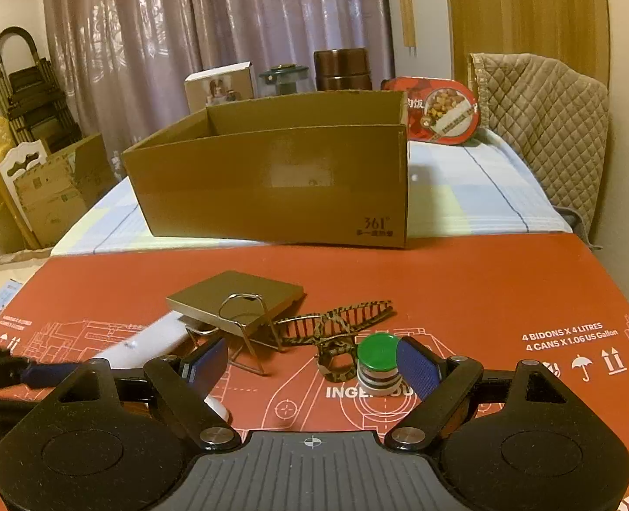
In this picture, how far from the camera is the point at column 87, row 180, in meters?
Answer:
1.010 m, roughly.
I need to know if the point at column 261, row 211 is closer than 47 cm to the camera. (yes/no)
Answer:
Yes.
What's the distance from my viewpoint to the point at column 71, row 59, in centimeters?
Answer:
The point at column 71, row 59 sits about 124.3 cm away.
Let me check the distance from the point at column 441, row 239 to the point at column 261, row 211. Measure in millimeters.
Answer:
Somewhere around 196 mm.
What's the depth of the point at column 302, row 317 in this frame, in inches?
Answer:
I'd say 10.1 in.
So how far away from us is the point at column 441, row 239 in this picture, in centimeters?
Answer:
33.4 cm.
